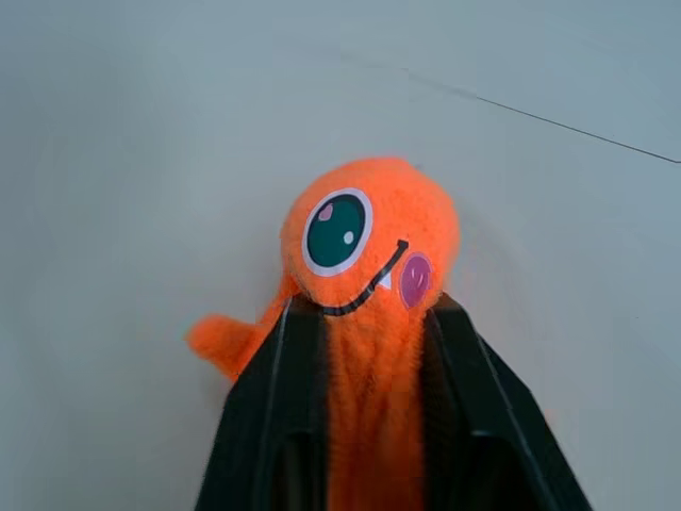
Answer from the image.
The estimated depth of the point at (325, 202) from the camera is 3.6 in.
The orange toy @ (366, 266) is at a depth of 3.1 in.
In camera coordinates, the point at (287, 221) has a depth of 3.8 in.
From where the picture was taken, the point at (411, 324) is about 3.0 in away.
The camera depth at the point at (415, 233) is 3.3 in.
The distance separating the point at (415, 233) and the orange toy @ (366, 266) is roughly 0.5 in.
